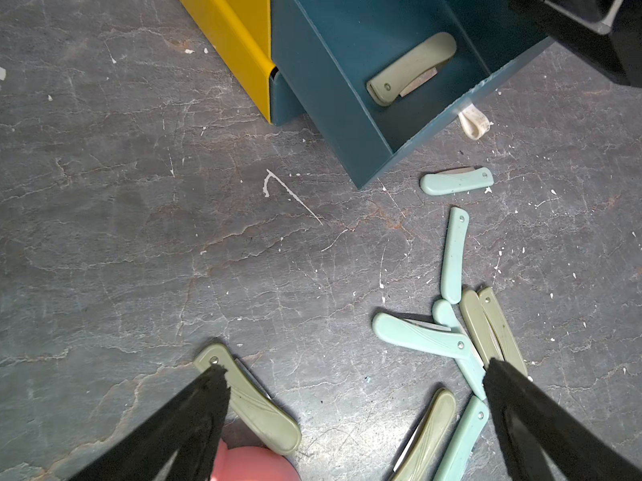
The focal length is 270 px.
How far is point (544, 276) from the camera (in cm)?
32.8
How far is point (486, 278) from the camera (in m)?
0.301
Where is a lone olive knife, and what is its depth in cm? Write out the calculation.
Position in the image: (257, 408)
Edge pixels: (202, 350), (296, 450)
Apparent size = √((296 − 202)² + (450 − 350)²) = 137 px
Real size ≈ 10.1 cm
Distance = focal length × real size / apparent size = 270 × 10.1 / 137 = 19.9 cm
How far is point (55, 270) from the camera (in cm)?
19.1
